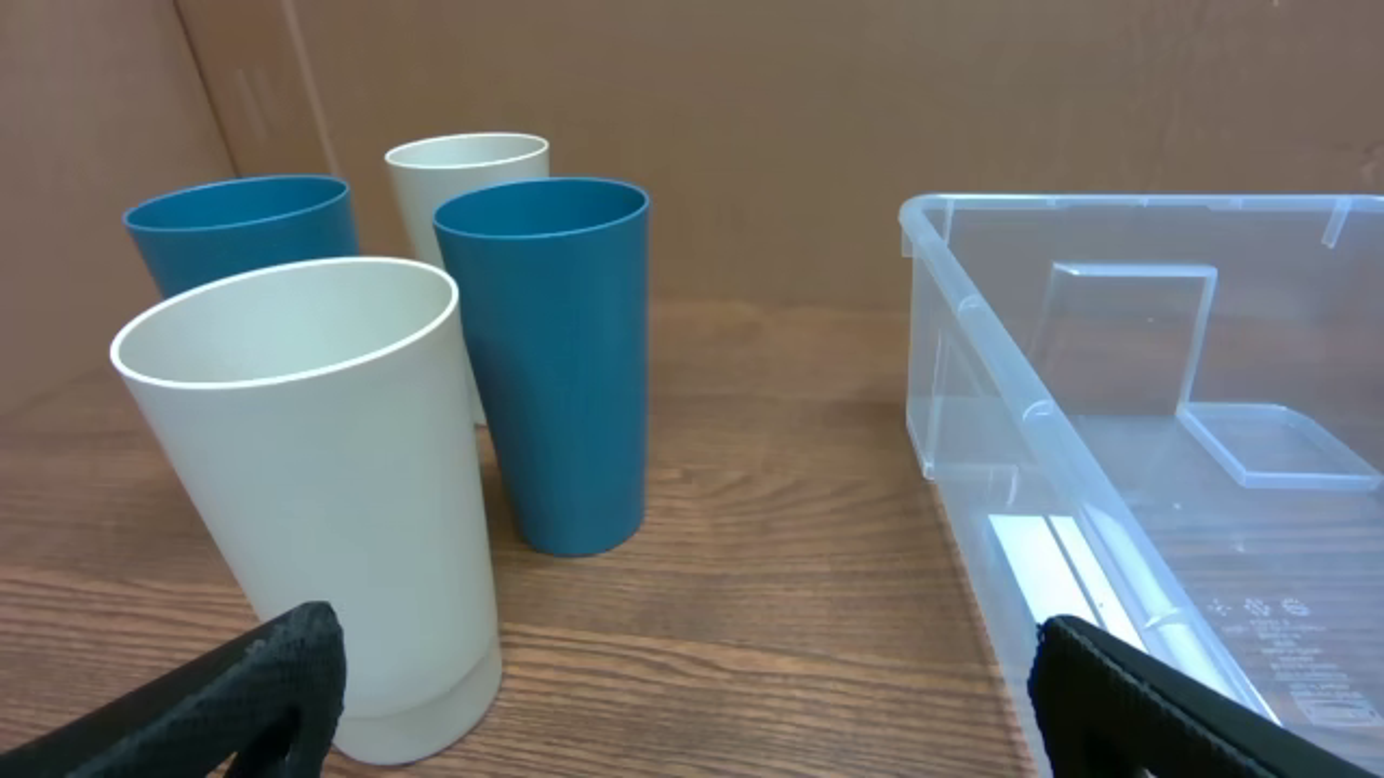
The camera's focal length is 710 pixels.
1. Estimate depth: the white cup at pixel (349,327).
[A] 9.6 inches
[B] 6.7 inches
A
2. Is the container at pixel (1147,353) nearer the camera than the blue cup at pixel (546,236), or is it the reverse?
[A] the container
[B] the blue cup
B
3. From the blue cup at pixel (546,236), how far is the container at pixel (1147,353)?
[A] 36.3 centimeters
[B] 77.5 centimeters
A
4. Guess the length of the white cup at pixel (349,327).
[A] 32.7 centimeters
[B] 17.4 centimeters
B
